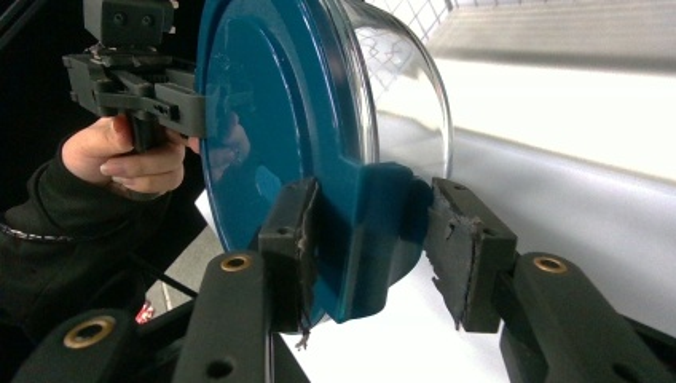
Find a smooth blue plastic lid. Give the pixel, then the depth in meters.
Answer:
(273, 120), 0.133 meters

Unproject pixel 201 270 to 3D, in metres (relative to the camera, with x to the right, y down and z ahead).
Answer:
(-0.633, 0.370, 1.614)

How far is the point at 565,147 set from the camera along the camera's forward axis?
24.4cm

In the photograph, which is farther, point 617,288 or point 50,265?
point 50,265

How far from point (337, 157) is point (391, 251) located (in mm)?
30

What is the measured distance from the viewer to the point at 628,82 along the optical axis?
24.0 centimetres

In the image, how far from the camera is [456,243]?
8.2cm

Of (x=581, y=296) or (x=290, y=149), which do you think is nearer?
(x=581, y=296)

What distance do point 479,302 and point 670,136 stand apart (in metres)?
0.224

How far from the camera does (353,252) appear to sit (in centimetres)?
9.1

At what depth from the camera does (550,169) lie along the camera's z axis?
25.3cm

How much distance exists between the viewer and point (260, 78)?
139 millimetres

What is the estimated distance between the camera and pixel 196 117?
191 mm

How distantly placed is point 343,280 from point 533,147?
230 mm

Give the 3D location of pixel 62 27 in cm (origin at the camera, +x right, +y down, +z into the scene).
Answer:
(-67.6, -40.2, 84.8)

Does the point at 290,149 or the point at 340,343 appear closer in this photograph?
the point at 290,149

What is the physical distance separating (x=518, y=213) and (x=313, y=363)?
0.198 meters

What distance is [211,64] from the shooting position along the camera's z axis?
18.9 cm
